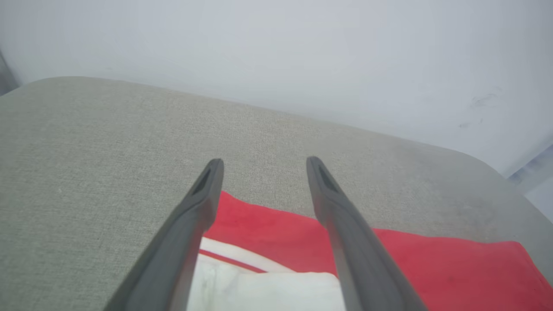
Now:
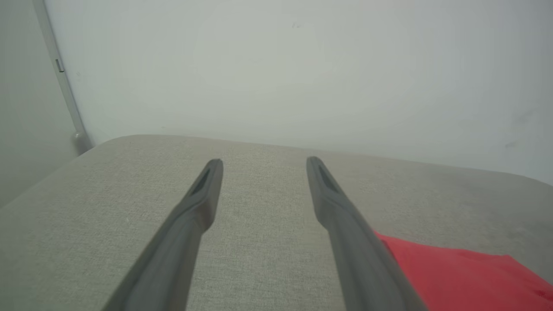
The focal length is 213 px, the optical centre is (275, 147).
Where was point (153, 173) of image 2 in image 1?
[94, 130]
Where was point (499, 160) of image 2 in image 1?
[451, 138]
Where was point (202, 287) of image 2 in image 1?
hidden
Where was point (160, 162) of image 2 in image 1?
[103, 116]
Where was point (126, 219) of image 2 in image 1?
[58, 190]
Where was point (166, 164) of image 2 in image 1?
[111, 119]
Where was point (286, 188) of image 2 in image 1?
[257, 157]
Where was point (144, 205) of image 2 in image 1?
[82, 172]
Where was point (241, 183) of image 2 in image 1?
[206, 149]
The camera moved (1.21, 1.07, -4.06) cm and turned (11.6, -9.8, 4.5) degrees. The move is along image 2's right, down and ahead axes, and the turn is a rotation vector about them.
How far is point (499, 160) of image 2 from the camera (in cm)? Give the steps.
In image 1: (451, 138)
Lens distortion: too large to triangulate
Depth ≈ 67.3 cm
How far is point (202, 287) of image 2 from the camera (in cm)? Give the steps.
In image 1: hidden, so can't triangulate
Depth ≈ 20.3 cm
